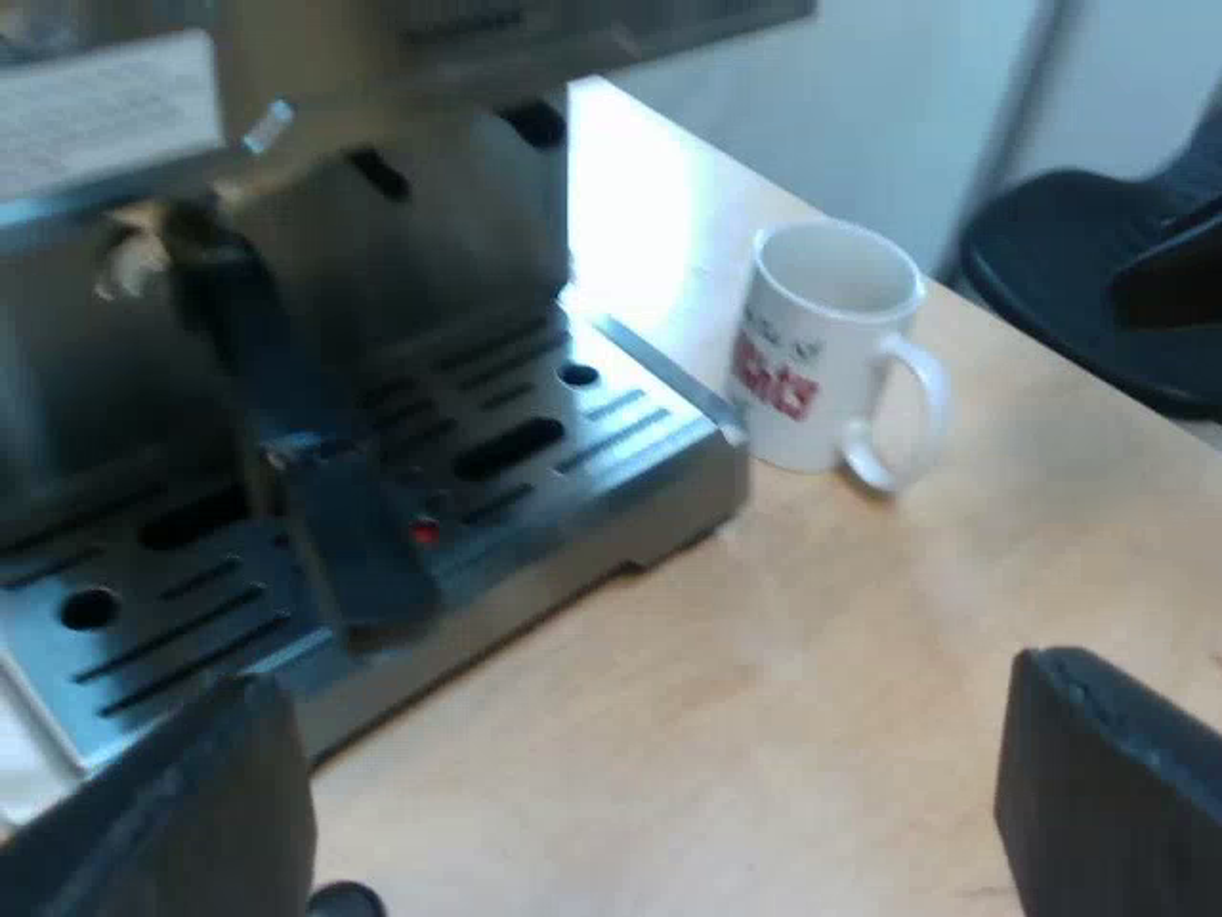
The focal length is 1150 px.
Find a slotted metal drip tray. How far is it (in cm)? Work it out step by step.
Pixel: (527, 434)
Opposite edges: (30, 703), (680, 397)
Size in the image = √((680 - 30)² + (703 - 397)²) = 718 px
True size ≈ 27.4 cm
Distance = focal length × true size / size in the image = 1150 × 27.4 / 718 = 43.9 cm
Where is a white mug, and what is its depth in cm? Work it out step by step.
Pixel: (837, 291)
Opposite edges: (825, 468), (871, 232)
Size in the image = √((871 - 825)² + (468 - 232)²) = 240 px
True size ≈ 11.7 cm
Distance = focal length × true size / size in the image = 1150 × 11.7 / 240 = 56.1 cm
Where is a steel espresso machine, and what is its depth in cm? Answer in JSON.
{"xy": [319, 447], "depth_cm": 24.9}
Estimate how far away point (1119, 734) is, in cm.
9.5
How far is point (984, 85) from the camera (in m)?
1.365
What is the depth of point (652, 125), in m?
0.814
